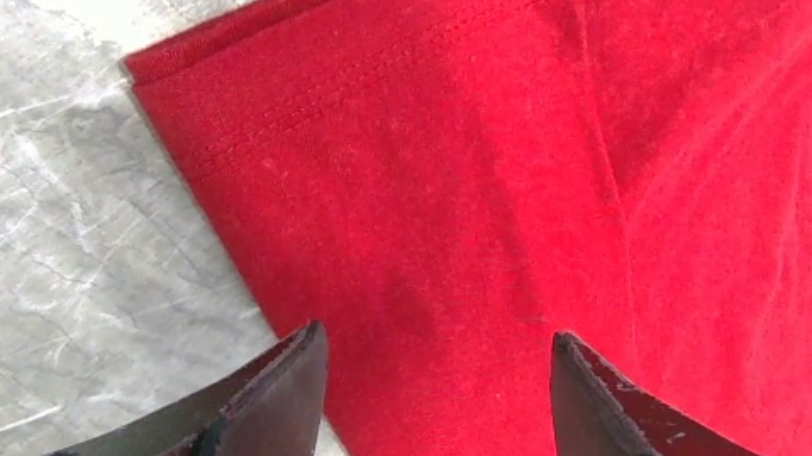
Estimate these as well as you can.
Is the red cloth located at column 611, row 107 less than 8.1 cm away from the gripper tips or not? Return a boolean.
false
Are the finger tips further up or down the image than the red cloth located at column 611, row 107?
down
